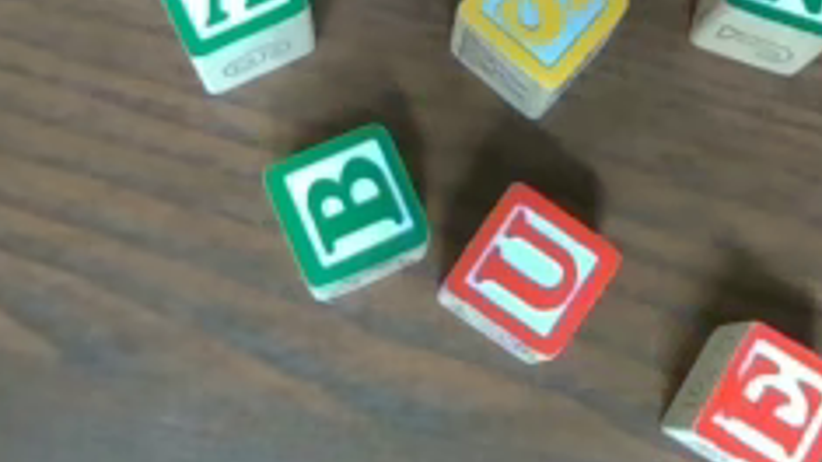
- From the camera's view, would pushing the red-lettered cube at (764,400) on its left side make it slide toward the red-edged block at (540,264)?
- no
- Suppose the picture is mirrored top-to-bottom. Is the yellow-faced cube at (547,5) then to the right or left of the red-lettered cube at (764,400)?
- left
